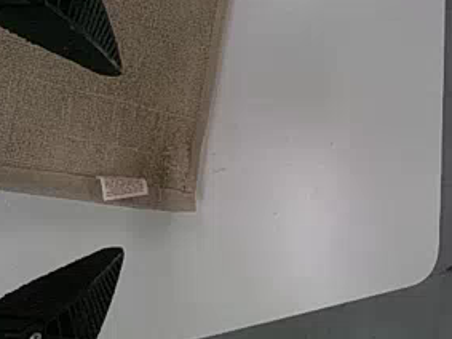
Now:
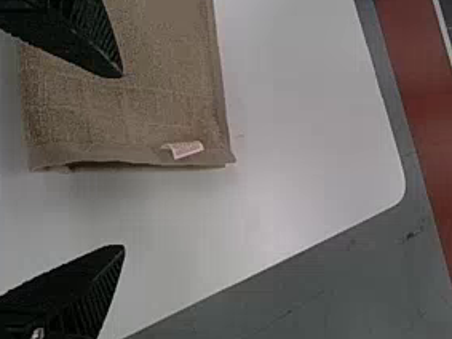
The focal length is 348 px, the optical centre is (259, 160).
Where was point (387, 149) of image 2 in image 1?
[426, 215]
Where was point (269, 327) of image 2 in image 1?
hidden
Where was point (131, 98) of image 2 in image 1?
[78, 106]
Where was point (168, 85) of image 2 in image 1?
[134, 96]
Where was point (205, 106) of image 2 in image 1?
[179, 129]
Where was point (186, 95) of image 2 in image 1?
[156, 111]
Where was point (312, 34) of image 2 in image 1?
[366, 51]
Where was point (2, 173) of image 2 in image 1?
out of view
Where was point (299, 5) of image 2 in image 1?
[360, 9]
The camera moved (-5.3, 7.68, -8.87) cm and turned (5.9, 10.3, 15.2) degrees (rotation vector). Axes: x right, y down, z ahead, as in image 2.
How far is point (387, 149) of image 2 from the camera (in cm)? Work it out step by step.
Same point in image 1: (426, 215)
Lens distortion: small
With the camera's turn undone = (426, 215) rotated by (-5.9, -10.3, -15.2) degrees = (369, 211)
Parallax in y = 211 - 149 = 62 px
Pixels from centre = 211 - 160 = 51 px
Depth = (focal length × move down - pixels from centre × move ahead) / parallax = (348 × 7.68 - 51 × (-8.87)) / 62 = (2672.64 - (-452.37)) / 62 = 3125.01 / 62 = 50.4 cm
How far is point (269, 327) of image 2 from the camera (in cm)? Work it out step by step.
Same point in image 1: hidden, so can't triangulate
Depth by eye ≈ 129.2 cm
